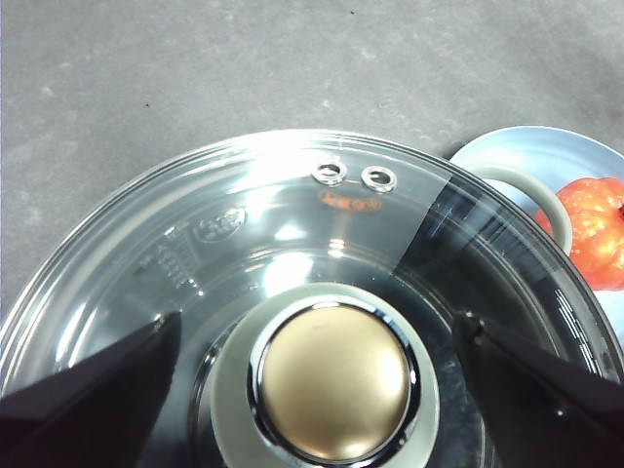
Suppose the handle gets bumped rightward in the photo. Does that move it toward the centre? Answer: no
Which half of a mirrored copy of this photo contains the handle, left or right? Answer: left
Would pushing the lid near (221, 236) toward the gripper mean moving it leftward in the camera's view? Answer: no
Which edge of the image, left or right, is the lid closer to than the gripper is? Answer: left
